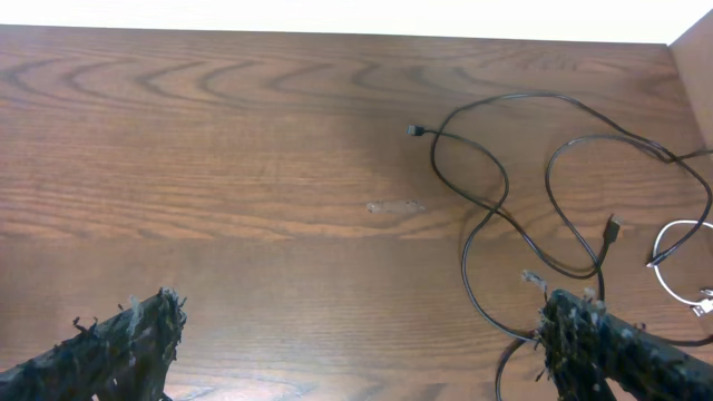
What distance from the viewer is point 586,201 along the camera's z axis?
526mm

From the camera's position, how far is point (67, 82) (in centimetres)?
54.8

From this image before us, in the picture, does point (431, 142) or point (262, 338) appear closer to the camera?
point (262, 338)

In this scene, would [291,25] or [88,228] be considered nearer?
[88,228]

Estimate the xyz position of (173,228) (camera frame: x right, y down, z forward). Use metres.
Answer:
(-0.241, 0.041, 0.482)

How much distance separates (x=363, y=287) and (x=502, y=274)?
0.189 m

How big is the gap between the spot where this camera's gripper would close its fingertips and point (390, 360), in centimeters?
38.7

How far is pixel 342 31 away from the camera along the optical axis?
60.4 centimetres

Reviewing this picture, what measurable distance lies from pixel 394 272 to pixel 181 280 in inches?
10.88

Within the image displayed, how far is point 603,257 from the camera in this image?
0.497 meters

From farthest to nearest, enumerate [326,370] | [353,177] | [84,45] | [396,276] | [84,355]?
[84,45]
[353,177]
[396,276]
[326,370]
[84,355]

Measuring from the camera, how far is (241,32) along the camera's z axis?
595 mm

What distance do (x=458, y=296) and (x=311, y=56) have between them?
0.430 metres

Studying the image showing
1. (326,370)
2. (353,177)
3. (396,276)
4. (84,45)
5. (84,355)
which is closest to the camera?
(84,355)

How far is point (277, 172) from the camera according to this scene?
51.7cm

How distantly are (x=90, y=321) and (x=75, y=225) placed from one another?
0.426 ft

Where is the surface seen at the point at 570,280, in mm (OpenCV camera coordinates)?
(295, 110, 486)

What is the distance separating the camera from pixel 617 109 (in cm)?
58.3

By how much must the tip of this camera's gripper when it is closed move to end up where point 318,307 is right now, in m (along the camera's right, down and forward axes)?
(-0.044, 0.104, 0.364)

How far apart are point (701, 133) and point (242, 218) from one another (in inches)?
28.64

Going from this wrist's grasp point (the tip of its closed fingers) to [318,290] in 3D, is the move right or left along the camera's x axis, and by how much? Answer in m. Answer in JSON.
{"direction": "left", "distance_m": 0.045}

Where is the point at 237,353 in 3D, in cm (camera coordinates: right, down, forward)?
(-14.0, 18.8, 43.6)

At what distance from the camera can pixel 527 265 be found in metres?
0.489

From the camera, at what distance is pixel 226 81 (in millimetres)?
563

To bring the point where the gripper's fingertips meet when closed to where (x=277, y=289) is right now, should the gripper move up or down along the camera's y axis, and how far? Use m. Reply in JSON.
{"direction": "down", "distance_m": 0.081}

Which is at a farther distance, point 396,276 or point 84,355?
point 396,276

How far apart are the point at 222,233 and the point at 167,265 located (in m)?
0.078
